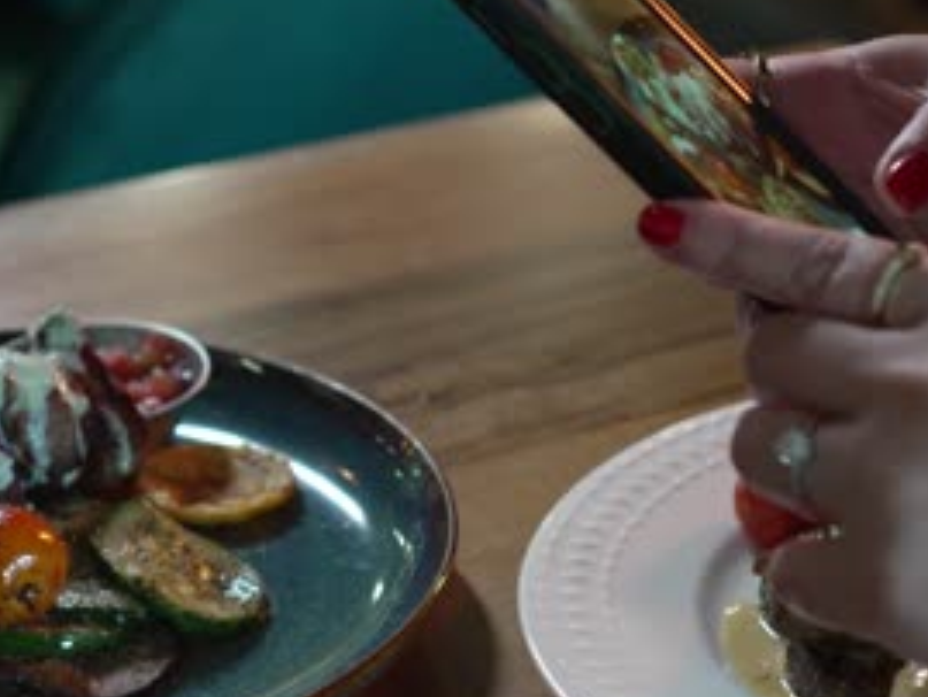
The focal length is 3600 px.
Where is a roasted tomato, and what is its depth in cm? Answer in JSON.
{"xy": [5, 564], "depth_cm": 87.6}
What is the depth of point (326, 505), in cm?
97.8
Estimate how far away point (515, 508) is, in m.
0.987
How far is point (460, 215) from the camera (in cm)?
120.3
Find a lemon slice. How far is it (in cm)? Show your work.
Position in the image: (215, 481)
Endpoints: (139, 481), (294, 484)
Span in pixels = √((294 − 139)² + (484 − 481)²) = 155 px
Physical span ≈ 4.2 cm
Depth = focal length × physical span ÷ span in pixels = 3600 × 4.2 ÷ 155 = 97.5 cm
